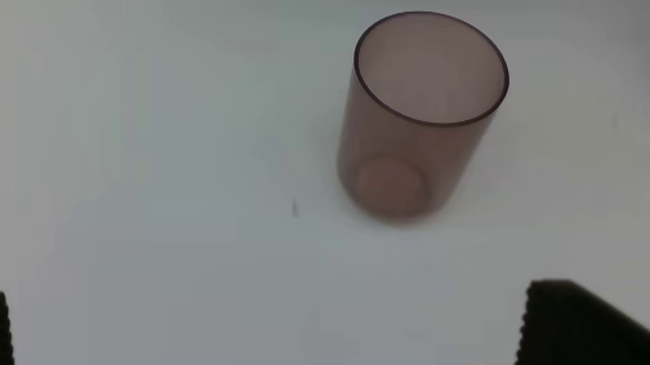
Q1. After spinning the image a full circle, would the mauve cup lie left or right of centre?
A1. Right.

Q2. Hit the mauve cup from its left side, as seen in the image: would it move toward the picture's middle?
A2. No.

